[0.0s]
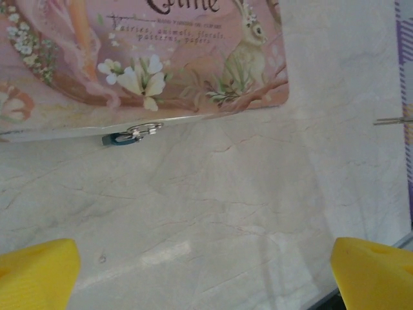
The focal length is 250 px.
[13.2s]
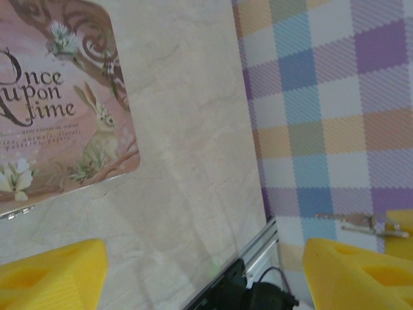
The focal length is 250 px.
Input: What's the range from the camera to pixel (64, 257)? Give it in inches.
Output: 2.9 inches.
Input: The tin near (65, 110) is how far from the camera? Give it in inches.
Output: 8.9 inches.
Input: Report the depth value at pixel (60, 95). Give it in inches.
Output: 8.8 inches.
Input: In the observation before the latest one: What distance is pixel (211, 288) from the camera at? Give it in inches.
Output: 10.4 inches.
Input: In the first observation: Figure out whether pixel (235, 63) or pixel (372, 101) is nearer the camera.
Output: Pixel (235, 63).
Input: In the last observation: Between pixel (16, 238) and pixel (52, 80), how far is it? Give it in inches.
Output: 6.7 inches.
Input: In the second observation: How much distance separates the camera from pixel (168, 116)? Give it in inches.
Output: 17.5 inches.
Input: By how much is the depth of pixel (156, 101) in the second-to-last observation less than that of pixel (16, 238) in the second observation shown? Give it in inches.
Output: 4.5 inches.
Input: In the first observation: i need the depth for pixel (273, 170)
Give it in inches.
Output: 12.3 inches.
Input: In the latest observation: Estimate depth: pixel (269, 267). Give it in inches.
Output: 27.1 inches.
